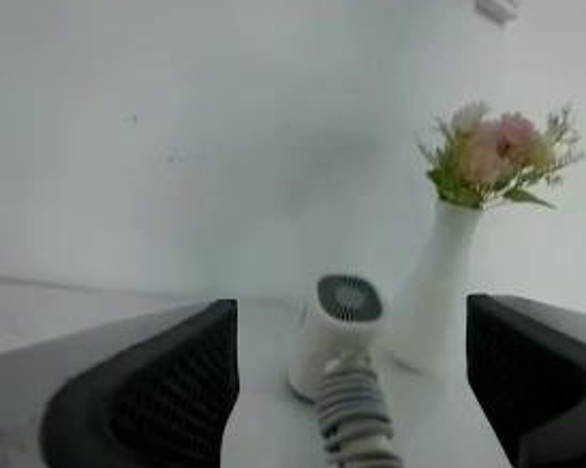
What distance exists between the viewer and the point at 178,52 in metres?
0.342

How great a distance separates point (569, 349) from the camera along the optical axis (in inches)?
2.65

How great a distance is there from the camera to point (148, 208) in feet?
1.306

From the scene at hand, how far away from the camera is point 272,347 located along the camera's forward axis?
0.381m

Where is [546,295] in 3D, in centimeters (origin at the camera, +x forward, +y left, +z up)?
(70.6, -63.9, -19.8)

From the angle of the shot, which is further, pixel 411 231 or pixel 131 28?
pixel 411 231

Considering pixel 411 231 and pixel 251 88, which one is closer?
pixel 251 88

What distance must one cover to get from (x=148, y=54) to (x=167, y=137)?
0.103 m

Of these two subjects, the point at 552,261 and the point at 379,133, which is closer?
the point at 379,133

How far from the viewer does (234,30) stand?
347mm

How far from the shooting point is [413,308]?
1.186 ft

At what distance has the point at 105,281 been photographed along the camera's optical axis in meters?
0.410

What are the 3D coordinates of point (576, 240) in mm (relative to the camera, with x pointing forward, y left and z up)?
(693, -753, -63)

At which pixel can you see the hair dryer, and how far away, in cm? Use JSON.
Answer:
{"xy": [349, 409], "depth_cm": 20.9}

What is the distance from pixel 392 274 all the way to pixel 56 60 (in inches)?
21.98

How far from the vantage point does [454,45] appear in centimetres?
42.4

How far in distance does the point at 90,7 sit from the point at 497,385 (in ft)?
1.581

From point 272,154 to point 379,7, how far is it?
0.881ft
